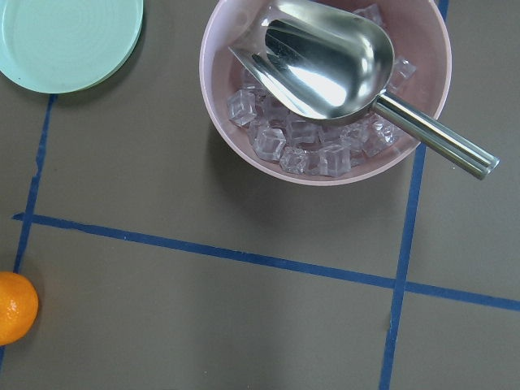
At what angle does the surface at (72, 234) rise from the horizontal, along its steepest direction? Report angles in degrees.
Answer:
0 deg.
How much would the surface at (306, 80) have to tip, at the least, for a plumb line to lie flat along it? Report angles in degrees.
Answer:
68 deg.
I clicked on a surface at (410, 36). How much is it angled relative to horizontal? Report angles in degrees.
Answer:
71 deg.
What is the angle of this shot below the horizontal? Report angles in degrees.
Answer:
84 deg.
